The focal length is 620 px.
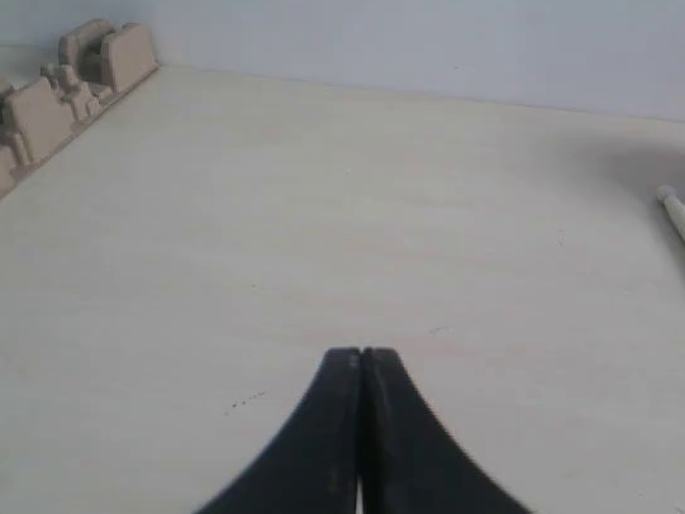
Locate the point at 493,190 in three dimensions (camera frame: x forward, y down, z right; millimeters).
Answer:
(505, -54, 123)

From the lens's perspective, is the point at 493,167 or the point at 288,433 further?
the point at 493,167

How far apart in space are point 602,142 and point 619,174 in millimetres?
60

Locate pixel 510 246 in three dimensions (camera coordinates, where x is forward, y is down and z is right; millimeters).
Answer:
(446, -8, 121)

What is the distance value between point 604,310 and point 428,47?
0.345 m

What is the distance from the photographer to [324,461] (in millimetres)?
79

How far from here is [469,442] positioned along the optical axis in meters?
0.314

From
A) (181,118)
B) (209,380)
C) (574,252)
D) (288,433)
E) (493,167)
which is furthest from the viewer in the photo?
(181,118)

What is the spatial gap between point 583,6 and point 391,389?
578 millimetres

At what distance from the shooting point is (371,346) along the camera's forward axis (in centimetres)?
36.4

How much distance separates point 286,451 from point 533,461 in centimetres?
25.7

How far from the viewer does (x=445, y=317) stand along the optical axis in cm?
38.5

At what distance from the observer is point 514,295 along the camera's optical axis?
40.2cm

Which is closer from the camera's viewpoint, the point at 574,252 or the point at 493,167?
the point at 574,252

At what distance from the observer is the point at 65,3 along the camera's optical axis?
2.191ft

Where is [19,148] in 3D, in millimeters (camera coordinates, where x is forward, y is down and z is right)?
(489, -84, -248)

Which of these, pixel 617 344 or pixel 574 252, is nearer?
pixel 617 344

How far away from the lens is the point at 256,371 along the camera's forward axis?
13.66 inches

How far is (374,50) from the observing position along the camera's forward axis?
63.4 cm

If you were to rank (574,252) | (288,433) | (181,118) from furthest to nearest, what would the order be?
1. (181,118)
2. (574,252)
3. (288,433)

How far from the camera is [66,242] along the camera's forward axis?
43.5 centimetres

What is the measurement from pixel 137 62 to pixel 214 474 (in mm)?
478

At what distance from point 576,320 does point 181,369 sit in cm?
23.6
